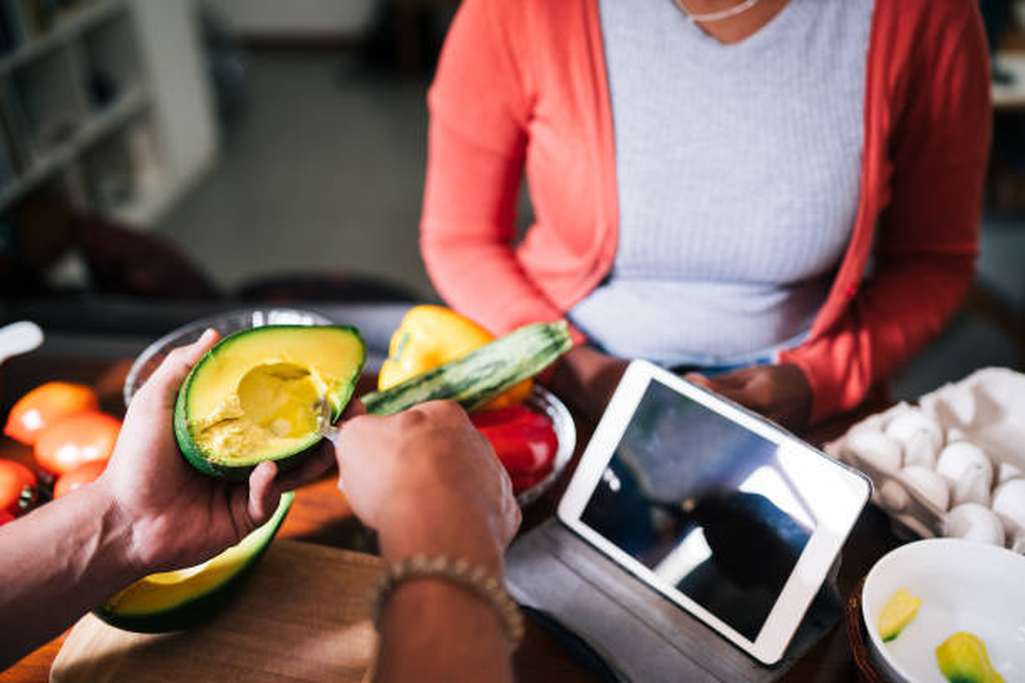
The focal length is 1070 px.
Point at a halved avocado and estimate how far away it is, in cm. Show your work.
Position in the image: (191, 586)
Edges: (116, 626), (293, 496)
Apparent span = √((293 − 116)² + (626 − 496)²) = 220 px
Physical span ≈ 14.4 cm
Depth = focal length × physical span / apparent span = 1070 × 14.4 / 220 = 70.0 cm
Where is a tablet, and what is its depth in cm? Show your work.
Position in the image: (714, 506)
Edges: (600, 426), (821, 583)
Apparent span = √((821 − 600)² + (583 − 426)²) = 271 px
Physical span ≈ 18.1 cm
Depth = focal length × physical span / apparent span = 1070 × 18.1 / 271 = 71.5 cm
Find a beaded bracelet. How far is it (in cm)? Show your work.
Position in the image: (454, 576)
Edges: (384, 573), (518, 606)
Apparent span = √((518 − 384)² + (606 − 573)²) = 138 px
Physical span ≈ 7.4 cm
Depth = focal length × physical span / apparent span = 1070 × 7.4 / 138 = 57.4 cm
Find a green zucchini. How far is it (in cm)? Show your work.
Position in the image: (479, 370)
Edges: (367, 410), (570, 337)
Apparent span = √((570 − 367)² + (410 − 337)²) = 216 px
Physical span ≈ 16.2 cm
Depth = focal length × physical span / apparent span = 1070 × 16.2 / 216 = 80.2 cm
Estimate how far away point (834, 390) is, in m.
0.966
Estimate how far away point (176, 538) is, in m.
0.690
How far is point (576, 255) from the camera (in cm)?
103.8
